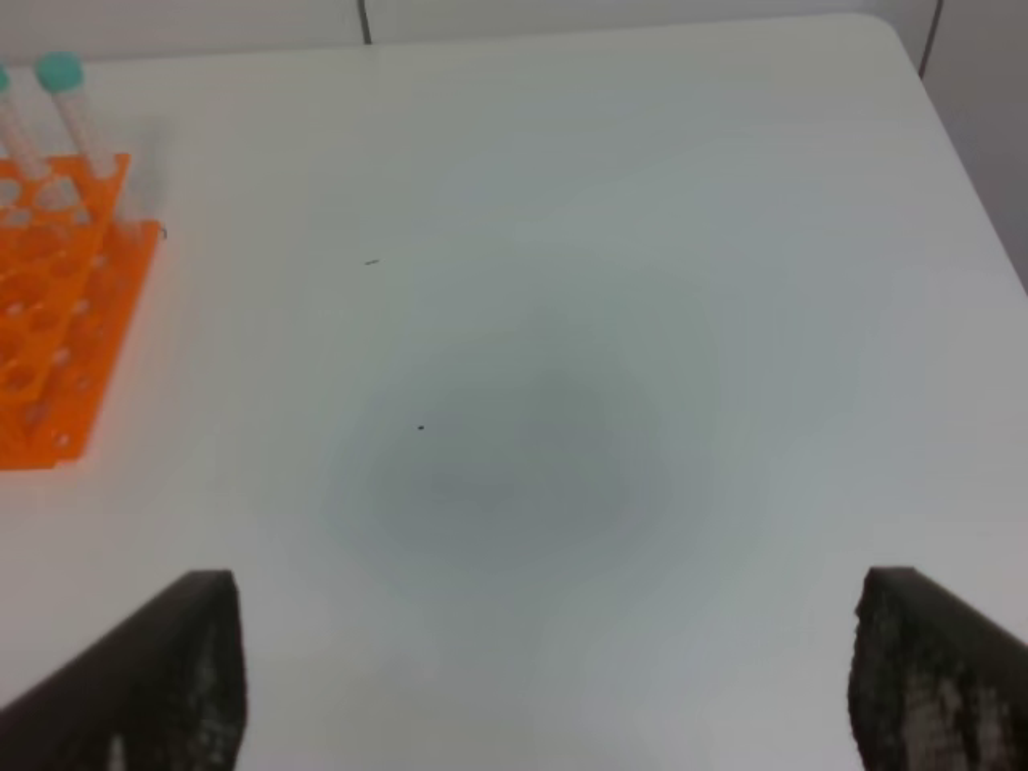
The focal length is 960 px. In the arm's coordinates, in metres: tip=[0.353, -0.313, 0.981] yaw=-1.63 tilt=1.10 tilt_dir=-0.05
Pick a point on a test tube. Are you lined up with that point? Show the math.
Test tube: at (58, 71)
Spot straight below the gripper: below the image
Error right in the image: about -0.218 m
Error up in the image: about 0.362 m
Image right, in the arm's axes = (cos(yaw), sin(yaw)) = (cos(-1.63), sin(-1.63)) = (-0.059, -0.998)
Image up, in the arm's axes = (-sin(yaw), cos(yaw)) = (0.998, -0.059)
Move = error right * image right + error up * image up = -0.218 * (-0.059, -0.998) + 0.362 * (0.998, -0.059) = (0.374, 0.196) m
New position = tip + move = (0.353, -0.313) + (0.374, 0.196) = (0.727, -0.117) m
Length of the move = sqrt(0.374^2 + 0.196^2) = 0.422 m
Lined up (within 0.02 m)? 0.422 >= 0.02, so no
